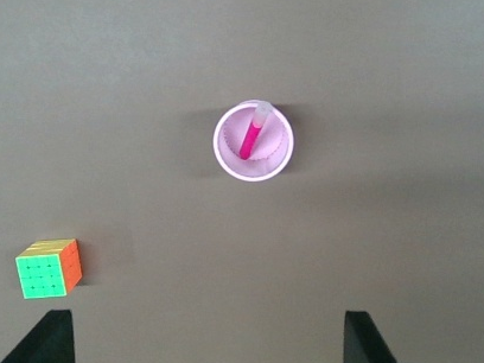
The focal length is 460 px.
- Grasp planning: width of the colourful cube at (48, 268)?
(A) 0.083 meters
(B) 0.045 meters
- (A) 0.083 meters
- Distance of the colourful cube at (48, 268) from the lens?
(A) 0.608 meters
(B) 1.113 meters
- (A) 0.608 meters
